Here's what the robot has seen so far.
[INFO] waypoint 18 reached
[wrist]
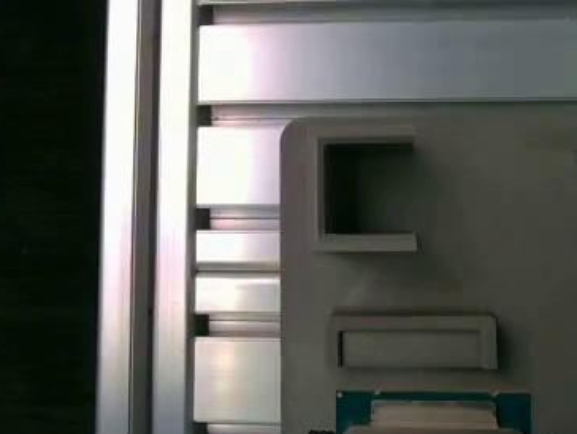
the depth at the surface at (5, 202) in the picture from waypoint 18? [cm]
109.8 cm
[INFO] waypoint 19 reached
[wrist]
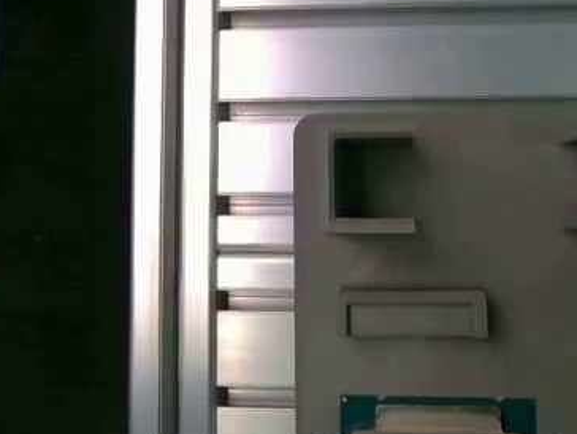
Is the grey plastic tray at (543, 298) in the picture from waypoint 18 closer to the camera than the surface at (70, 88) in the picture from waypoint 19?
yes
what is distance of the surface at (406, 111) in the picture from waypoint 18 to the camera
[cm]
23.0 cm
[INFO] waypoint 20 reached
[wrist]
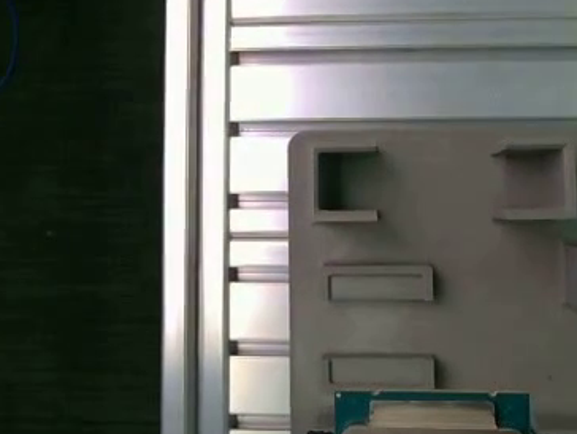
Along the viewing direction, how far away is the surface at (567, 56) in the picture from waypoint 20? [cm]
32.2 cm
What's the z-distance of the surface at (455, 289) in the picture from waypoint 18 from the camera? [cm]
22.2 cm
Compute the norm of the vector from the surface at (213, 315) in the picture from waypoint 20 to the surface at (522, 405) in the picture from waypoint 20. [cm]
22.4 cm
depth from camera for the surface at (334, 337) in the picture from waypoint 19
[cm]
25.4 cm
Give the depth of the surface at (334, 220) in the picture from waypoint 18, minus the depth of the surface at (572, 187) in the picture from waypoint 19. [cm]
-3.5 cm
